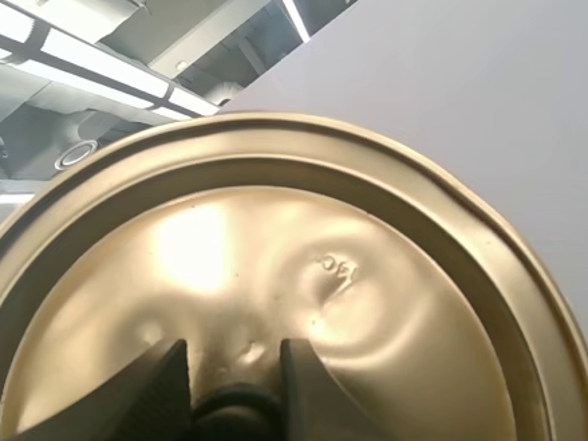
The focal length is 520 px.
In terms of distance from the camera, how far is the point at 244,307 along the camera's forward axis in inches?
5.43

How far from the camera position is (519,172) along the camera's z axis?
27.9 cm

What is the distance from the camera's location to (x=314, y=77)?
12.01 inches

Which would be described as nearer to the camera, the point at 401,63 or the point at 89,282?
the point at 89,282

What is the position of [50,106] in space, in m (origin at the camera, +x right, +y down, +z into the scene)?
(-0.526, -0.245, 1.119)

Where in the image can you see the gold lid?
(256, 300)

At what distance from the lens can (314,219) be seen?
14.2 cm

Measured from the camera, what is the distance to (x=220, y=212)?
14.4cm

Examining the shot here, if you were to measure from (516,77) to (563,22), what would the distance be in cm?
4.0

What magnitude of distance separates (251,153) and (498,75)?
20.4cm

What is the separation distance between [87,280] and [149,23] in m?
1.387

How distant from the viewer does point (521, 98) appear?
0.933 feet

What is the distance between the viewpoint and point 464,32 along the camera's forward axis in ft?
0.965

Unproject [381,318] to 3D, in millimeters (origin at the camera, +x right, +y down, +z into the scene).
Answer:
(23, 26, 137)

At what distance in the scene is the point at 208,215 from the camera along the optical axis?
0.471 ft

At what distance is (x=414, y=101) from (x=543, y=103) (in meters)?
0.068

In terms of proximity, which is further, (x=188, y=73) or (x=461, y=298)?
(x=188, y=73)

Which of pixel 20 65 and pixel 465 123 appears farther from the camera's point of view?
pixel 20 65
